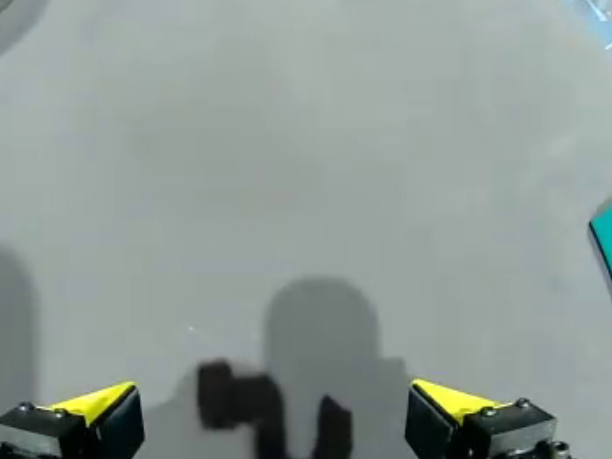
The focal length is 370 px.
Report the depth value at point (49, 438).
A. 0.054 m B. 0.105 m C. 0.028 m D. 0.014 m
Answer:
A
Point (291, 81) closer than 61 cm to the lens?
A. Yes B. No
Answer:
A
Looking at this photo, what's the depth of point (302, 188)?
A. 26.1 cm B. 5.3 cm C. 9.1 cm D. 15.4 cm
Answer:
A
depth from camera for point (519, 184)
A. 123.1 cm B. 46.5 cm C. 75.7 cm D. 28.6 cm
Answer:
D
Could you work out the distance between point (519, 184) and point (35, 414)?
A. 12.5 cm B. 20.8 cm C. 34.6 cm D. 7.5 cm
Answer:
C
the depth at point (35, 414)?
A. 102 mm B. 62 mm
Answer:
B
